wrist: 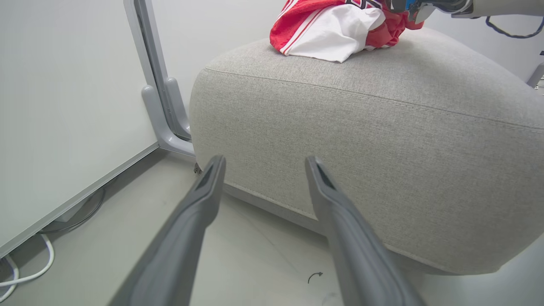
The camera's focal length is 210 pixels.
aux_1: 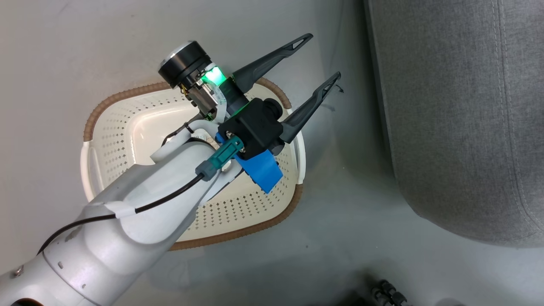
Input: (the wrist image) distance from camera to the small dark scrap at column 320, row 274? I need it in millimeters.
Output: 394 mm
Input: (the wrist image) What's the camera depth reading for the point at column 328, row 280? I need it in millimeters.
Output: 386 mm
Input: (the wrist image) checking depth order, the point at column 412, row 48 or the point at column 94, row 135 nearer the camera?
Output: The point at column 412, row 48
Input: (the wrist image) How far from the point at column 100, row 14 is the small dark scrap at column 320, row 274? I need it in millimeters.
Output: 672 mm
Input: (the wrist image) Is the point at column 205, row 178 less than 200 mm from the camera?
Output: Yes
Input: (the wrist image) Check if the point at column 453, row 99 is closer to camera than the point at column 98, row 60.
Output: Yes
